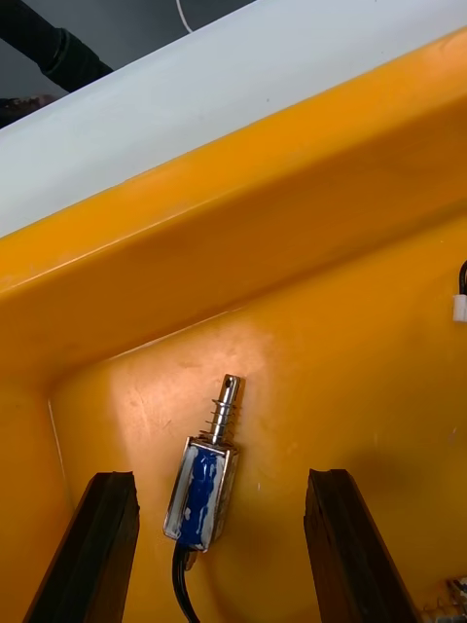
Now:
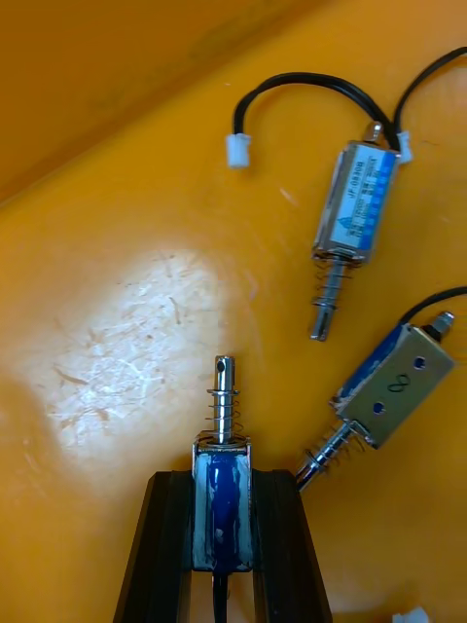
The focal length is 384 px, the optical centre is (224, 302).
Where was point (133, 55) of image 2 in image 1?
[385, 220]
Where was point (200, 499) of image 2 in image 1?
moved
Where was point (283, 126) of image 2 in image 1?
out of view
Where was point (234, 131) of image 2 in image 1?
[460, 291]
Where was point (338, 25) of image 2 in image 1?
out of view
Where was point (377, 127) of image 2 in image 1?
out of view
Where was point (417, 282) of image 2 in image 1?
out of view
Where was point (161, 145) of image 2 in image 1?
[377, 284]
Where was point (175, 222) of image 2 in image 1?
[384, 354]
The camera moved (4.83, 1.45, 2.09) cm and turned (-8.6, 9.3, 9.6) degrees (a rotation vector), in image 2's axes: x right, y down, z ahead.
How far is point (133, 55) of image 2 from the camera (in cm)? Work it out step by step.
In image 1: (385, 220)
Lens distortion: small
Without the rotation = (385, 220) rotated by (8.6, -9.3, -9.6) degrees = (302, 142)
Disparity in x = 302 − 133 = 169 px
Pixels from centre = 302 − 224 = 78 px
Depth = (focal length × move right − pixels from centre × move ahead) / disparity = (384 × 4.83 − 78 × 2.09) / 169 = (1854.72 − 163.02) / 169 = 1691.7 / 169 = 10.0 cm
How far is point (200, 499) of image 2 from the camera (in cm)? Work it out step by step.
In image 1: it moved, so can't triangulate
Depth by eye ≈ 9.4 cm
